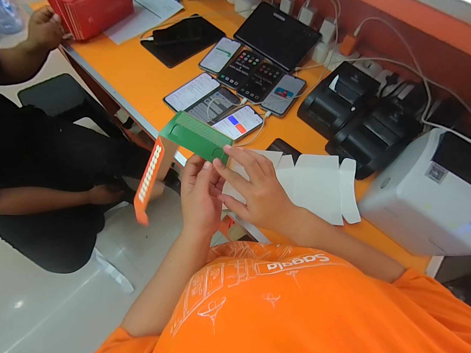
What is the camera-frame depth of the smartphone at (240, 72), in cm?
65.0
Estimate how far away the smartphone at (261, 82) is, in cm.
62.7
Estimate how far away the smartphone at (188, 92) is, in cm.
60.0
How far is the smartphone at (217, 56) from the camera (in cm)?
67.2
